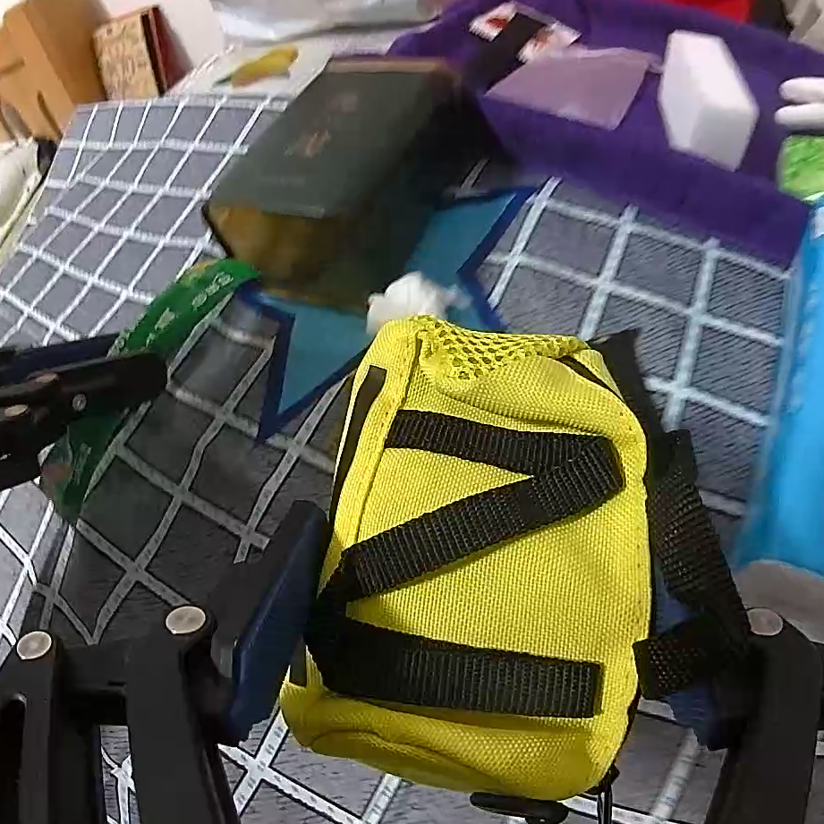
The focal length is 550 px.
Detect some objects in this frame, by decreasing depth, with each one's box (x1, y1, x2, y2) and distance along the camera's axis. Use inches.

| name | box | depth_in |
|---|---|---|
| white box | [658, 31, 759, 170] | 8.8 |
| white glove | [367, 272, 462, 336] | 8.5 |

